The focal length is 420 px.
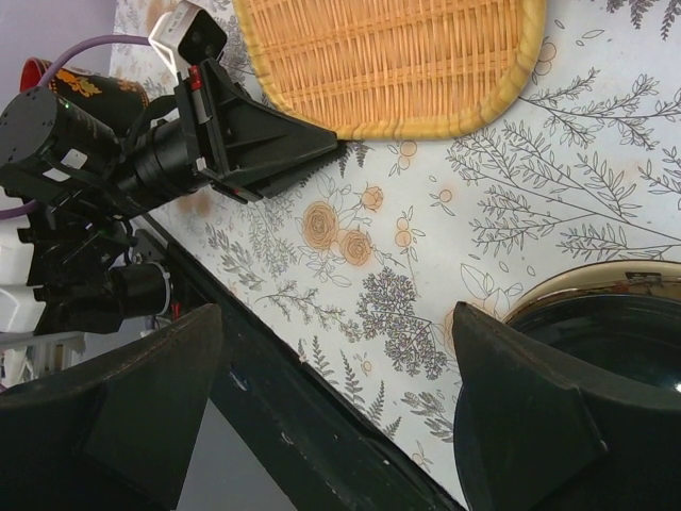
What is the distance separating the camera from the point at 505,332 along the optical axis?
11.1 cm

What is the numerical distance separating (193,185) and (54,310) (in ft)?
0.613

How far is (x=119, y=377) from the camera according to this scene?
0.082 meters

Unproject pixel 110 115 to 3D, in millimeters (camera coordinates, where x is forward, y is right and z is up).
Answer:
(478, -266, 167)

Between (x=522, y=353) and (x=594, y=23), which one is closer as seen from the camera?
(x=522, y=353)

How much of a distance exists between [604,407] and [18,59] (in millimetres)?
720

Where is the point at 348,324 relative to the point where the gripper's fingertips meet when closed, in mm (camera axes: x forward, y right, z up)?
(177, 7, -31)

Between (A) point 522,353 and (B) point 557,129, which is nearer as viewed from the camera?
(A) point 522,353

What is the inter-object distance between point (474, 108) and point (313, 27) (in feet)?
0.461

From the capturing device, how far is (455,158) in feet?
0.850

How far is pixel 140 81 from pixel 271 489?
504 mm

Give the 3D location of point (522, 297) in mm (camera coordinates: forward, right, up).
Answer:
(217, 95, -19)

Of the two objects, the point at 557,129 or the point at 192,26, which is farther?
the point at 192,26

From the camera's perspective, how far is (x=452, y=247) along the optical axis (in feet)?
0.869

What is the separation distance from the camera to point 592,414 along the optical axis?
67 millimetres

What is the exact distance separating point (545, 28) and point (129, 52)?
1.720ft

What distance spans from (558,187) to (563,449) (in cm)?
18.1

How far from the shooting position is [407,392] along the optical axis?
29.6 centimetres

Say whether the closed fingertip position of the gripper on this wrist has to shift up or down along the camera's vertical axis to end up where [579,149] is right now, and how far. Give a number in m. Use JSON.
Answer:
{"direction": "up", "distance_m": 0.076}

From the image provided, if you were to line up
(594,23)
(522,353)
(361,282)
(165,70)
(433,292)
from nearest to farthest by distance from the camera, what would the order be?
1. (522,353)
2. (594,23)
3. (433,292)
4. (361,282)
5. (165,70)

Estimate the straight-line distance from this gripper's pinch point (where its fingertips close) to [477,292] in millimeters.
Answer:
137

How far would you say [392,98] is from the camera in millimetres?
273

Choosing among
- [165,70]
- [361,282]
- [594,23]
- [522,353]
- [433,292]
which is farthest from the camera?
[165,70]

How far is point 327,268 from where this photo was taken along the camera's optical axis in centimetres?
33.8

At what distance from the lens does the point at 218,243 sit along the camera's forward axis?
437mm

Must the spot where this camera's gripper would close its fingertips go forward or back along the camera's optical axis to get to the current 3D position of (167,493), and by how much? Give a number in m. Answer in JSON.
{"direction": "back", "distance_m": 0.046}

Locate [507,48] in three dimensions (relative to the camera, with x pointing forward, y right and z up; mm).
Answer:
(225, 90, 115)
